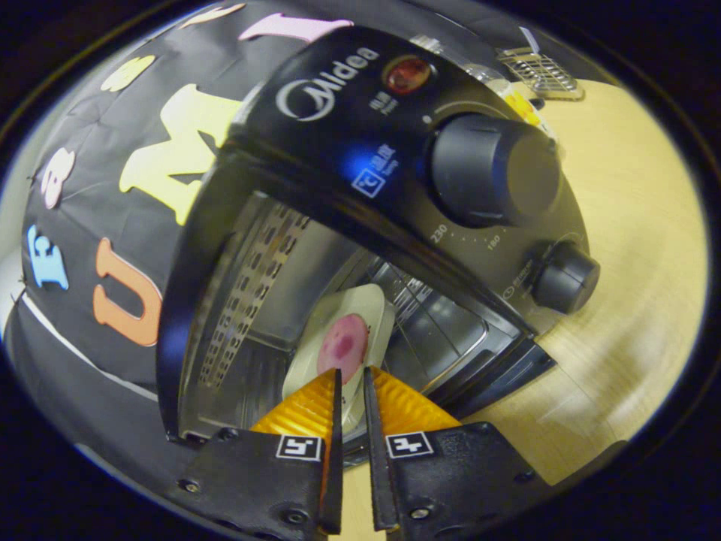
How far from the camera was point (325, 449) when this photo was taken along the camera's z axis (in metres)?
0.06

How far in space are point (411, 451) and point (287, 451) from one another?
41 millimetres

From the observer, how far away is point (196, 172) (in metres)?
0.35

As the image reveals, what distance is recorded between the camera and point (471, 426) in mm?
65

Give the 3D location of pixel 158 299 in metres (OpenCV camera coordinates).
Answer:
(-0.443, 0.069, 0.387)

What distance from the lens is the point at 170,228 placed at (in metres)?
0.36

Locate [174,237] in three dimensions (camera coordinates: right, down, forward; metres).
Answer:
(-0.369, -0.078, 0.372)

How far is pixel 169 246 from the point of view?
1.221 feet

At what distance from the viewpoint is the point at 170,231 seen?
1.196 feet

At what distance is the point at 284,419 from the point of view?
0.245 feet

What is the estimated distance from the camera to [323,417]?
0.263 ft

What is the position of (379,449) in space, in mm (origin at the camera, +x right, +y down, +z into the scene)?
(8, 67, 59)

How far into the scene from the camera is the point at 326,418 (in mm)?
80
